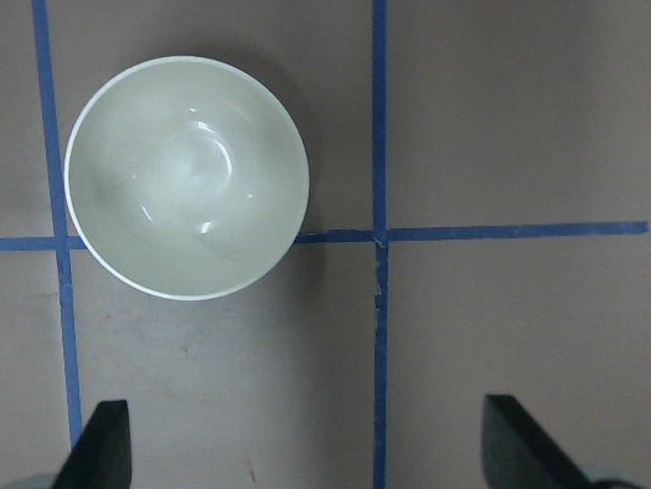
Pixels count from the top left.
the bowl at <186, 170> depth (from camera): 42.5 centimetres
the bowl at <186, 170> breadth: 15.7 centimetres
